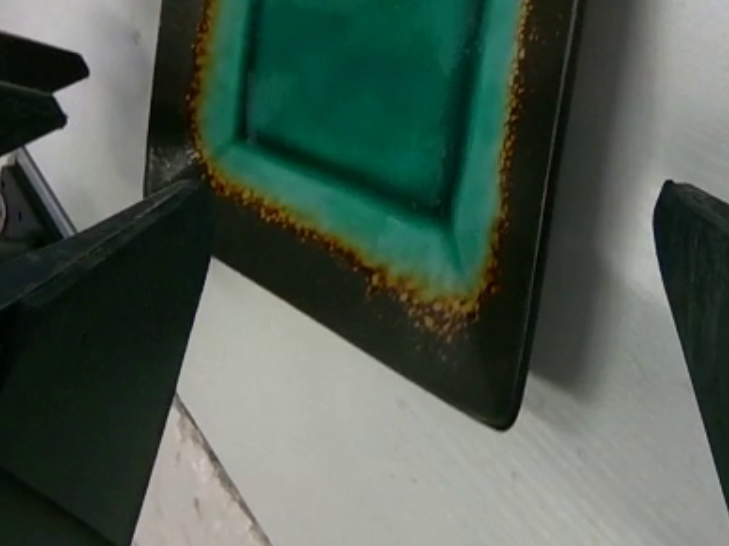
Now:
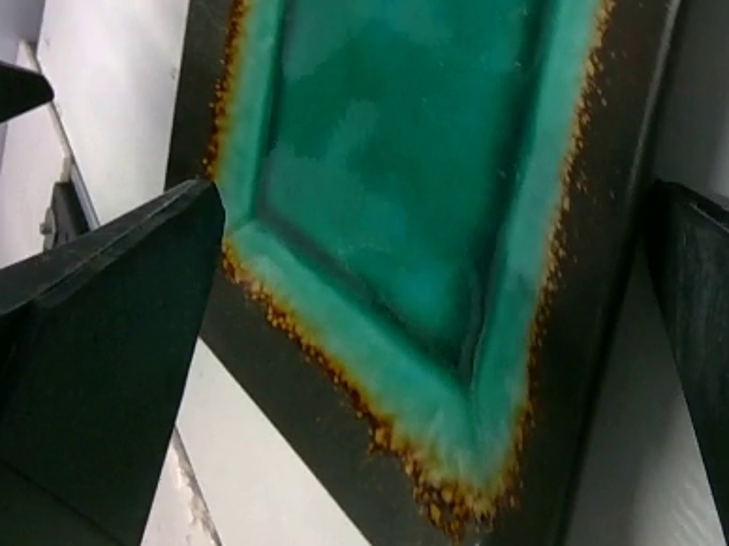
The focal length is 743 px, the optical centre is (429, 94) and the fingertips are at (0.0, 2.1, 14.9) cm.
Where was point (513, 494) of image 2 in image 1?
[491, 294]
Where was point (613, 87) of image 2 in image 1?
out of view
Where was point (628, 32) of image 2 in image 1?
out of view
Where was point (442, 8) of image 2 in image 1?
out of view
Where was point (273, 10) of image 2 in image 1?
out of view
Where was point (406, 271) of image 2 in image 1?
[388, 150]
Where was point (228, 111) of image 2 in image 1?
[208, 50]
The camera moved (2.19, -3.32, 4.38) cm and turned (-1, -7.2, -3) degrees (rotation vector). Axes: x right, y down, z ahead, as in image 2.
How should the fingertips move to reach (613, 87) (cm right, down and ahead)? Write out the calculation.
In image 1: out of view, so can't triangulate
Depth ≈ 13.7 cm
Right of the camera = (x − centre x) × depth / focal length = (613 − 429) × 13.7 / 743 = 3.4 cm
Down from the camera = (y − centre y) × depth / focal length = (87 − 94) × 13.7 / 743 = -0.1 cm
Offset = (right, down, depth) − fingertips = (3.4, -0.1, 13.7) − (0.0, 2.1, 14.9) = (3.4, -2.2, -1.2) cm
Between the fingers? no
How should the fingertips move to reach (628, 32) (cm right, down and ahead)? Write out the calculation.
In image 1: out of view, so can't triangulate
Depth ≈ 13.5 cm
Right of the camera = (x − centre x) × depth / focal length = (628 − 429) × 13.5 / 743 = 3.6 cm
Down from the camera = (y − centre y) × depth / focal length = (32 − 94) × 13.5 / 743 = -1.1 cm
Offset = (right, down, depth) − fingertips = (3.6, -1.1, 13.5) − (0.0, 2.1, 14.9) = (3.6, -3.2, -1.4) cm
Between the fingers? no
